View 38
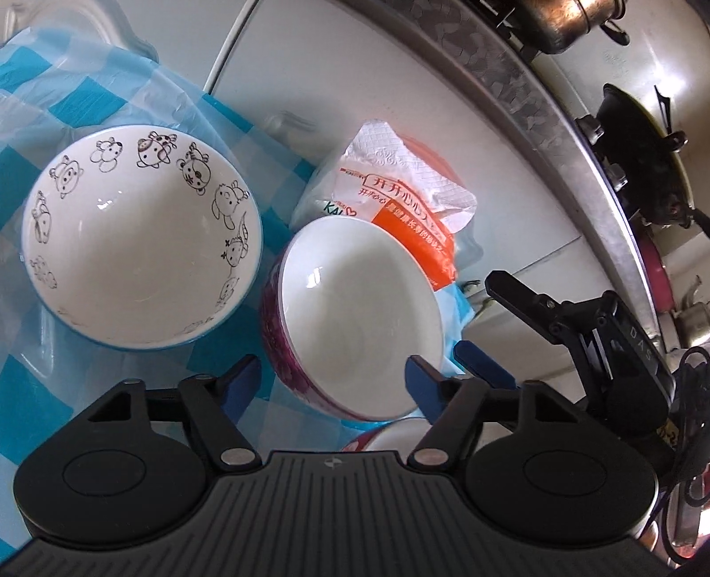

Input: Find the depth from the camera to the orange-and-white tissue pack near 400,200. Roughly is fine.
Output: 0.24 meters
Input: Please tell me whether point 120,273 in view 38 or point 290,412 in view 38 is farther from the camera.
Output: Point 290,412 in view 38
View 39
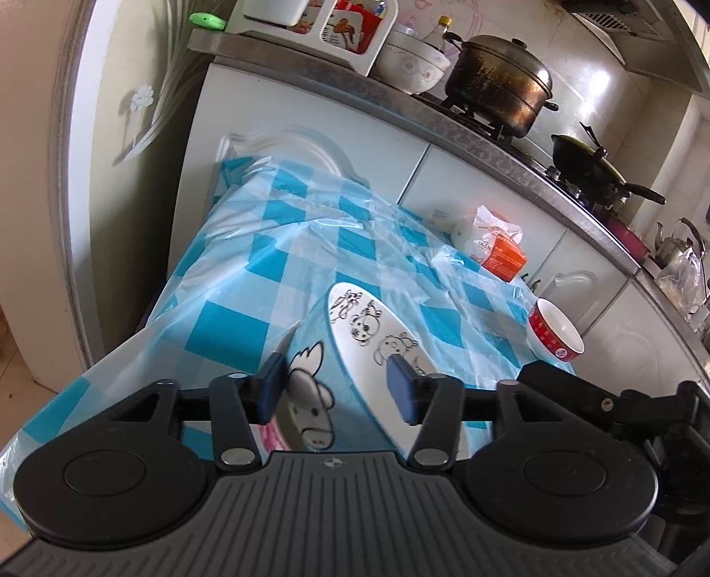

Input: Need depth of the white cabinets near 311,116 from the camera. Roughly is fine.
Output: 0.47 meters
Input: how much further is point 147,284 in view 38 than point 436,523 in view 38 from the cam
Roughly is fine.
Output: 0.14 meters
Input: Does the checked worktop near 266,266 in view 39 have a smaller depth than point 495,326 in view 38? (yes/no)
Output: Yes
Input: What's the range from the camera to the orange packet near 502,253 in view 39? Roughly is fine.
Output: 0.53 meters
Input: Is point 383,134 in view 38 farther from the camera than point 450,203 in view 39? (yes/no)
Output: No
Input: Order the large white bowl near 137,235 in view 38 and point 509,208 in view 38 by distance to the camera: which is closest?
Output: The large white bowl near 137,235 in view 38
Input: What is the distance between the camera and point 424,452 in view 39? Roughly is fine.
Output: 0.06 meters
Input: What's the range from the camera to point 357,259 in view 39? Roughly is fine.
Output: 0.38 meters
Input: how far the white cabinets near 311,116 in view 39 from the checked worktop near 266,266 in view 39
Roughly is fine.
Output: 0.31 meters
